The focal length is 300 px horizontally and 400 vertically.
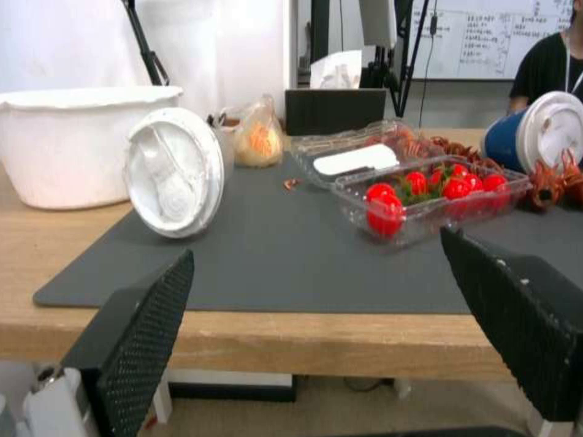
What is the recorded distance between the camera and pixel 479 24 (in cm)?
229.7

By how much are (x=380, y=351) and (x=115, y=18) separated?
0.887 metres

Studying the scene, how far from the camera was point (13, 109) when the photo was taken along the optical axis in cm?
29.5

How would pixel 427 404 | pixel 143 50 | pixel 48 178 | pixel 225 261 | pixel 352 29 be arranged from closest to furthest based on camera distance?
pixel 225 261
pixel 48 178
pixel 143 50
pixel 427 404
pixel 352 29

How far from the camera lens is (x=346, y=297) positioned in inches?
8.32

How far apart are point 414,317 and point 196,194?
0.620ft

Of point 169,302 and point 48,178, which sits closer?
point 169,302

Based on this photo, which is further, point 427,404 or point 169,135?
point 427,404

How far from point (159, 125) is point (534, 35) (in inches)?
119.37

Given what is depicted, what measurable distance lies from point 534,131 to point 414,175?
19.3 cm

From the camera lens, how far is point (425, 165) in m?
0.372

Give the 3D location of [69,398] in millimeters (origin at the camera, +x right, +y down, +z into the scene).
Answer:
(-46, 28, 61)

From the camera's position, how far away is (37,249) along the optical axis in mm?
280

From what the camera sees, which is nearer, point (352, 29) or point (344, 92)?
point (344, 92)

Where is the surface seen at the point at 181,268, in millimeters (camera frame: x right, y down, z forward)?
(-39, 14, 106)

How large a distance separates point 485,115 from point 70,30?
9.848 ft

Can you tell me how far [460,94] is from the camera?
2.619 meters

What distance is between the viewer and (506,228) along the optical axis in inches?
11.63

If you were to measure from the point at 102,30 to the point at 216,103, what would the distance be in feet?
1.051

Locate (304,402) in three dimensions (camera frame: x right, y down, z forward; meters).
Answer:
(0.049, 0.508, 1.089)

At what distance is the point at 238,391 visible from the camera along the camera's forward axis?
1108 millimetres

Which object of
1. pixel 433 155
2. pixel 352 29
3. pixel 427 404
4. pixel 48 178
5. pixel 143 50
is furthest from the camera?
pixel 352 29

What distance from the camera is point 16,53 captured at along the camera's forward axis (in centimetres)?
79.5
